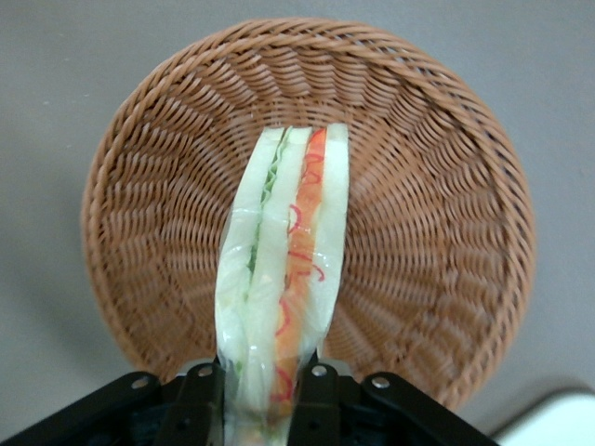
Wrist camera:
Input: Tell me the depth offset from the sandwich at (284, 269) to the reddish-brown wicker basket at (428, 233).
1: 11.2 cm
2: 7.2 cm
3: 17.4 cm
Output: 1
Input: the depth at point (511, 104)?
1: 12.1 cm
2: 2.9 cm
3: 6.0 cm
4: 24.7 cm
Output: 4
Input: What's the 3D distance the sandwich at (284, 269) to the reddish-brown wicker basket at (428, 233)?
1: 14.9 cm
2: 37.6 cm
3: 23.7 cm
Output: 1
